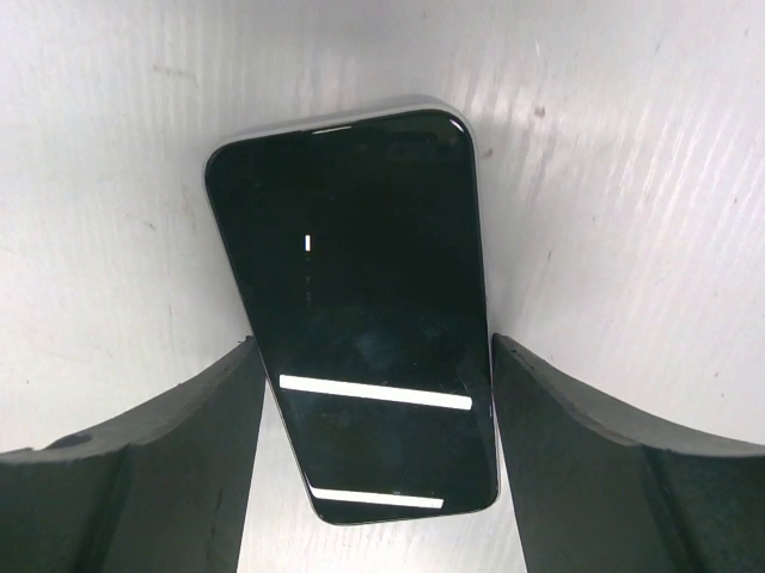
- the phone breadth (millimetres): 70
